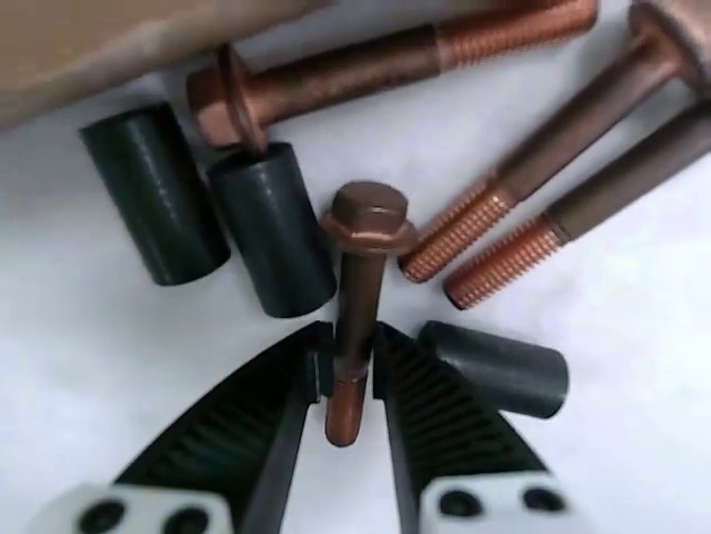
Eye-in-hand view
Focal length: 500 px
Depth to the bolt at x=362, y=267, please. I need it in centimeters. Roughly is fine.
12 cm
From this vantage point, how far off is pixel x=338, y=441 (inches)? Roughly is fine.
6 in
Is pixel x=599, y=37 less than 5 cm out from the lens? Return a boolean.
False
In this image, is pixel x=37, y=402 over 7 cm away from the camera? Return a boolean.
True
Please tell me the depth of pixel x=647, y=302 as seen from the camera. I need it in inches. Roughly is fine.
5 in
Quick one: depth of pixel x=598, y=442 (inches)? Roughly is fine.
6 in
